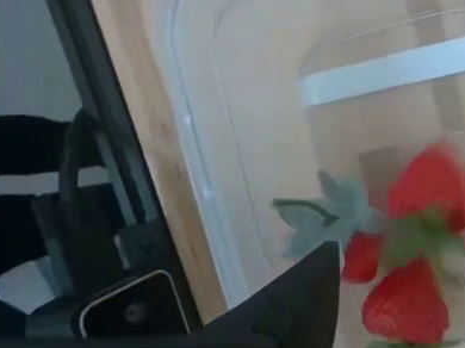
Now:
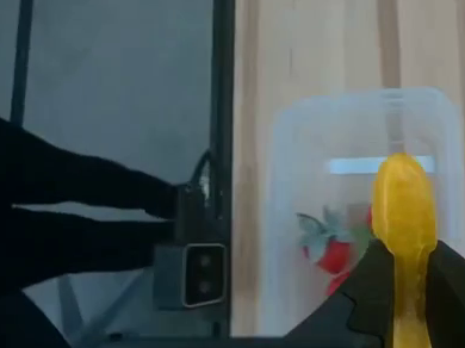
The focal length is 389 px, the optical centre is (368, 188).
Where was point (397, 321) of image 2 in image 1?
moved
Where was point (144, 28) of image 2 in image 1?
out of view
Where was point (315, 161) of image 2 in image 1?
[279, 88]
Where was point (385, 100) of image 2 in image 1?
out of view
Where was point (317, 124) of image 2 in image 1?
[264, 14]
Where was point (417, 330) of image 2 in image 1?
moved
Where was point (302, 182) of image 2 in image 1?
[266, 133]
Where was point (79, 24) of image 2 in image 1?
out of view
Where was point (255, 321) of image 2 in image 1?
out of view
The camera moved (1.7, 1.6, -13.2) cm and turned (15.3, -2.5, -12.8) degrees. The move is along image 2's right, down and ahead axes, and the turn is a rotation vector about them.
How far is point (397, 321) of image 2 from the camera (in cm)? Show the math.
Same point in image 1: it moved, so can't triangulate
Estimated depth ~ 10.0 cm
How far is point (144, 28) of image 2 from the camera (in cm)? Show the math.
Same point in image 1: out of view, so can't triangulate
Estimated depth ~ 105.8 cm
